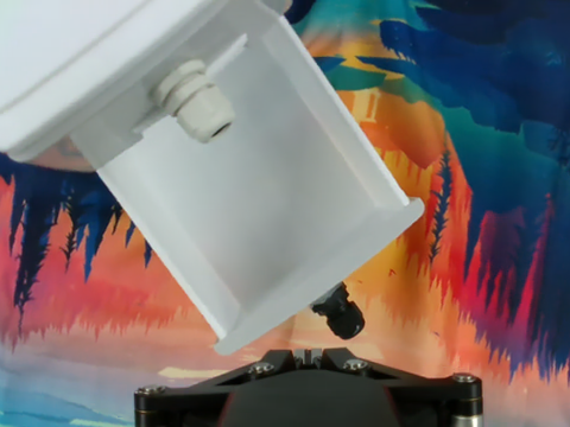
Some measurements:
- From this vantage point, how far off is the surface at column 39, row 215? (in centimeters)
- 44.1 cm
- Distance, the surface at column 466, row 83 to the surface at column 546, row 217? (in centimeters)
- 13.0 cm
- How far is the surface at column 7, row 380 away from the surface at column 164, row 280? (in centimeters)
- 14.9 cm
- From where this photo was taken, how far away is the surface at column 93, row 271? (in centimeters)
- 44.3 cm
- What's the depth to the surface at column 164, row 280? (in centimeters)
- 44.4 cm
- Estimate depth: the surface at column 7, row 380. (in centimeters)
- 44.5 cm
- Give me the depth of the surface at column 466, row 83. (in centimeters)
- 43.6 cm
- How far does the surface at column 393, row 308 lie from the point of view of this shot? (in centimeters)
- 43.9 cm
